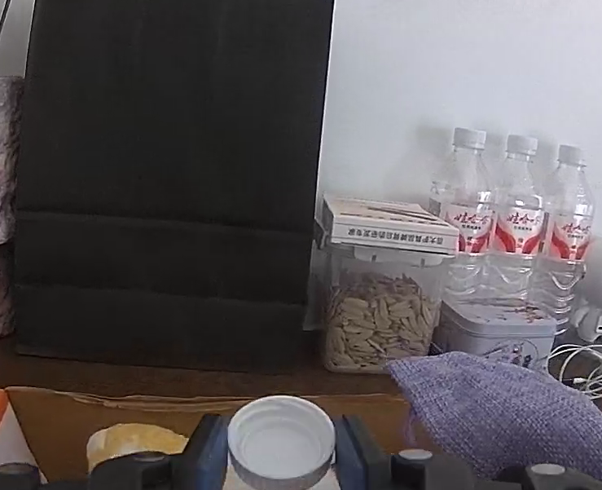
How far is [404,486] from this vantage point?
0.318 ft

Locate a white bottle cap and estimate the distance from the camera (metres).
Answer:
[280, 444], 0.131 metres

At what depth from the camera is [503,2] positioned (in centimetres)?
58.7

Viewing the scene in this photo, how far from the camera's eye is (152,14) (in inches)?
18.13

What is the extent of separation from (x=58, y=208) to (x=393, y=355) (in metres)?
0.316

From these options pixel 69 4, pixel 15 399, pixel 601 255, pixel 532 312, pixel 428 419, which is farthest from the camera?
pixel 601 255

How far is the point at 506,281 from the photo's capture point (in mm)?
602

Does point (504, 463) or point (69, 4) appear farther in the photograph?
point (69, 4)

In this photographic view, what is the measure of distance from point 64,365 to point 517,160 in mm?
484

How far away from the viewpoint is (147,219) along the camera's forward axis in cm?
48.7

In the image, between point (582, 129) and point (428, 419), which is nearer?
point (428, 419)

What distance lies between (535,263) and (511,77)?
0.199m

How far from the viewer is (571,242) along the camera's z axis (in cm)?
60.4

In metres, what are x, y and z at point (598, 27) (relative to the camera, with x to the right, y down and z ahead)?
(0.339, -0.251, 0.605)

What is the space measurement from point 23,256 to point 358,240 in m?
0.280

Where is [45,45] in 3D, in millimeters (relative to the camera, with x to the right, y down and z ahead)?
(-207, -166, 450)

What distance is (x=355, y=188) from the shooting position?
2.020ft

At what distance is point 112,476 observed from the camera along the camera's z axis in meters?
0.087
